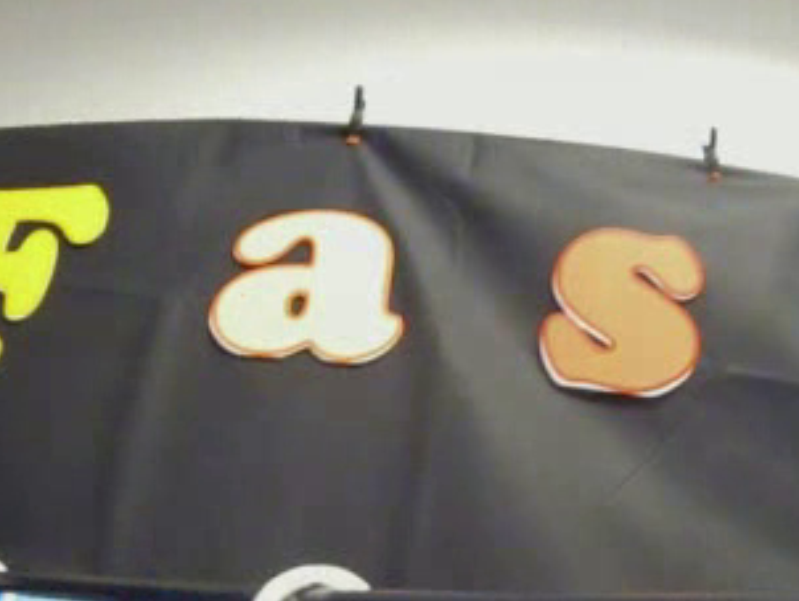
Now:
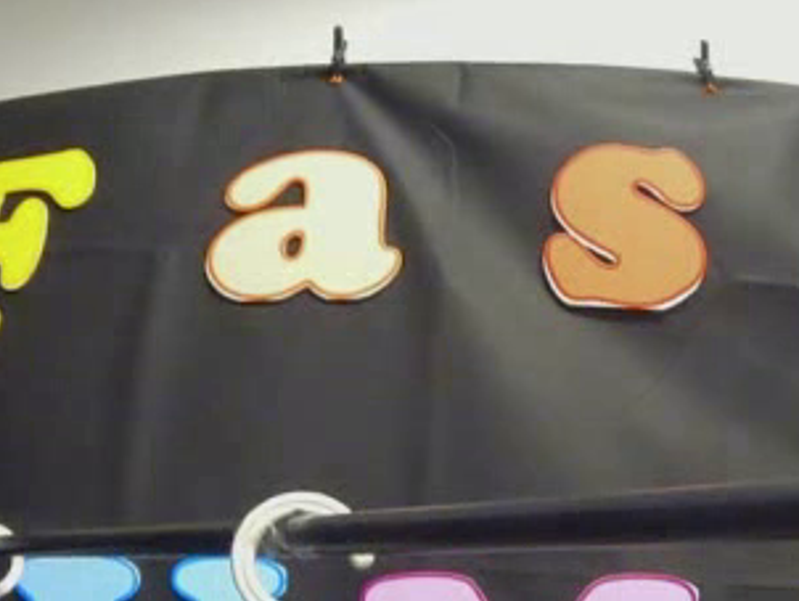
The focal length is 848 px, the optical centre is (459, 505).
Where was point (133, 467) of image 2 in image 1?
[120, 511]
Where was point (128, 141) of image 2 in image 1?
[142, 182]
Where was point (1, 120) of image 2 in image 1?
[18, 146]
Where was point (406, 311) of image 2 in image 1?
[402, 379]
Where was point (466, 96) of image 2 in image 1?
[478, 167]
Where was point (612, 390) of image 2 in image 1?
[597, 472]
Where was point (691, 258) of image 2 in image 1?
[684, 347]
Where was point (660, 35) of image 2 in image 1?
[671, 118]
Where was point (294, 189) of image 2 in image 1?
[303, 247]
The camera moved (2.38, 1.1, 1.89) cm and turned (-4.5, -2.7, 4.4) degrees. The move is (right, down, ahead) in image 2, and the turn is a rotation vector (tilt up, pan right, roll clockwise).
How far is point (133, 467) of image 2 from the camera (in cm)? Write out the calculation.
Match in image 1: (120, 511)
Lens distortion: too large to triangulate
Depth: about 89.1 cm
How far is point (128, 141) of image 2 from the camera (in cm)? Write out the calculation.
Match in image 1: (142, 182)
Lens distortion: too large to triangulate
Depth: about 97.6 cm
